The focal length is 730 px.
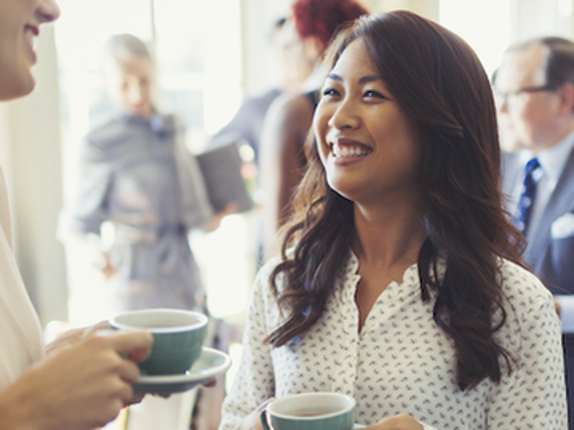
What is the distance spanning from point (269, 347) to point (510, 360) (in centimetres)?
41

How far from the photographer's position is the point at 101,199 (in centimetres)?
288

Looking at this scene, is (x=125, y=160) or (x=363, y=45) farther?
(x=125, y=160)

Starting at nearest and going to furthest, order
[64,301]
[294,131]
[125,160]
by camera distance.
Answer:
[294,131] → [125,160] → [64,301]

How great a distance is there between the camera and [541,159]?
7.11 feet

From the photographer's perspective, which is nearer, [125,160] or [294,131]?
[294,131]

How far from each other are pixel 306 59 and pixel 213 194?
0.77 metres

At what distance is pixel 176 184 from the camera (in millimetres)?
2928

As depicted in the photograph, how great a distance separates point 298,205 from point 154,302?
1.54 meters

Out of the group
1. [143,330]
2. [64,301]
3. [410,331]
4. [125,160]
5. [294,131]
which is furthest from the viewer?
[64,301]

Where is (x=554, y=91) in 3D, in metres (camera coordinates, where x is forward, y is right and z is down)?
(2.14, 0.79, -0.36)

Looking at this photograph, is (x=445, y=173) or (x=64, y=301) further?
(x=64, y=301)

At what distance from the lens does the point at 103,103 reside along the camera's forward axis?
378cm

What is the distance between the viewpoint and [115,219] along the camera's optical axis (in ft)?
9.48

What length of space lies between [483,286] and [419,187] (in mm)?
216

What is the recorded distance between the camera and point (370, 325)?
1.18m

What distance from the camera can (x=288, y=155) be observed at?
233cm

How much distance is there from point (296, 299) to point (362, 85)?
37cm

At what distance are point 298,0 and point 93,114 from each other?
1661 millimetres

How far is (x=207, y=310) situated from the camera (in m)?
2.78

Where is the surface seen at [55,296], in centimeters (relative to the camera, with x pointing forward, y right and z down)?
(349, -109, 38)

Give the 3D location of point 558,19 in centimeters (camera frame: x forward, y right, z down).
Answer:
(653, 244, -175)

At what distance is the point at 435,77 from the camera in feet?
3.91
